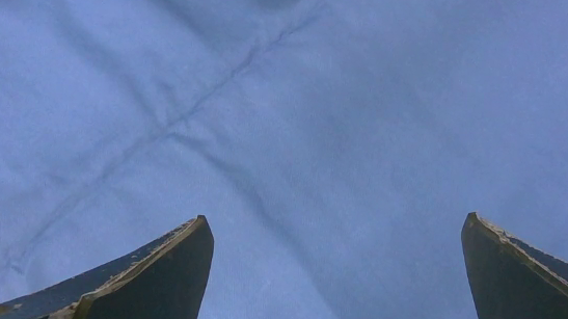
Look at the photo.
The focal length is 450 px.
| the cloth located at (521, 74) left or right of hand | Right. |
| forward reach from the fingertips to the cloth located at (521, 74) | 0.167 metres. |
